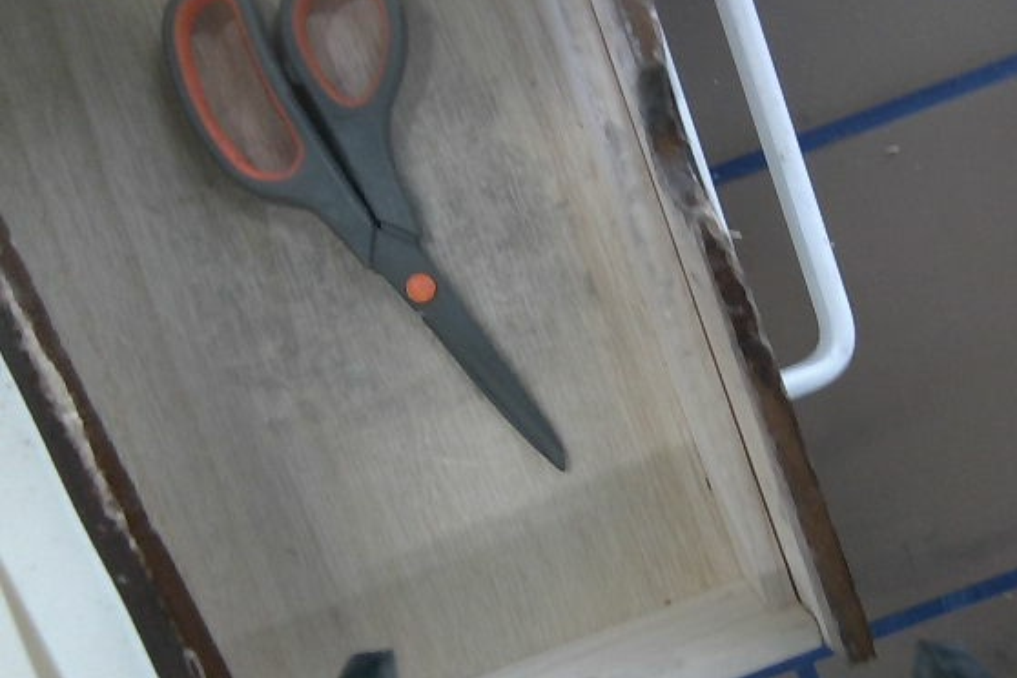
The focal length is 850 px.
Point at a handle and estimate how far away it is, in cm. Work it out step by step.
Pixel: (237, 95)
Edges: (213, 156), (300, 110)
Apparent size = √((300 - 213)² + (156 - 110)²) = 98 px
Physical size ≈ 3.2 cm
Depth = focal length × physical size / apparent size = 850 × 3.2 / 98 = 27.8 cm
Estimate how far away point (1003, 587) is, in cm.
42.8
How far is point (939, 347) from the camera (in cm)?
41.4
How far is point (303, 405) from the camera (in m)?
0.291
